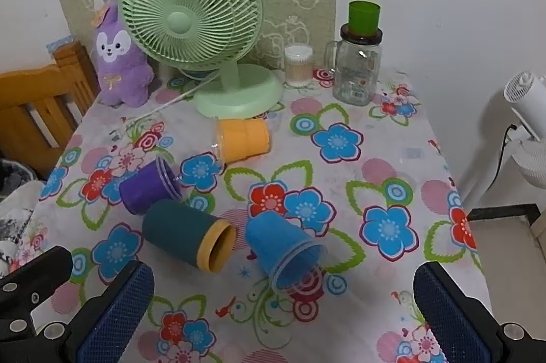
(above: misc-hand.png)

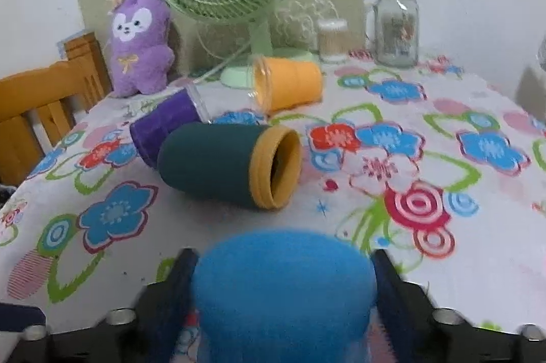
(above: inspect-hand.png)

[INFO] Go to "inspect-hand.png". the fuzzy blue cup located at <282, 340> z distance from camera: 7.8 cm
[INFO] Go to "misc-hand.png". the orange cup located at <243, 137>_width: 8.1 cm
